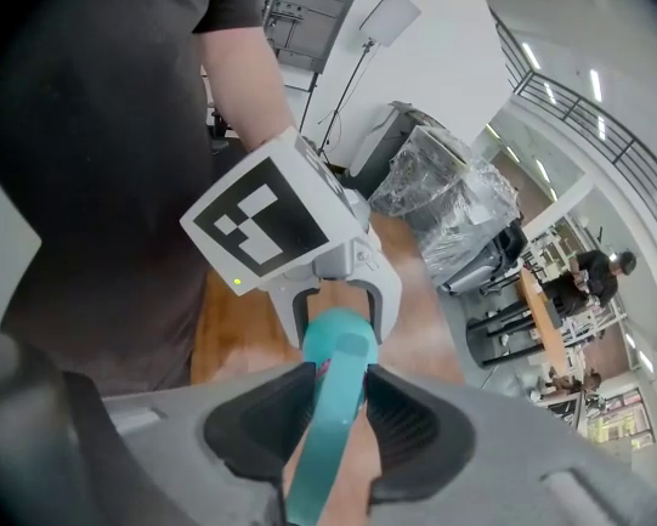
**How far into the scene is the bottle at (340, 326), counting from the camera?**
16.0 centimetres.

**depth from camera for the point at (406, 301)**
43.7 centimetres.

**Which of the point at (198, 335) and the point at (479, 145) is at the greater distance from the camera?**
The point at (479, 145).

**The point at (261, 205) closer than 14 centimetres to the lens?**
Yes.

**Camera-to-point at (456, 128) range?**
158.6 centimetres.

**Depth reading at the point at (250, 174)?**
6.8 centimetres.

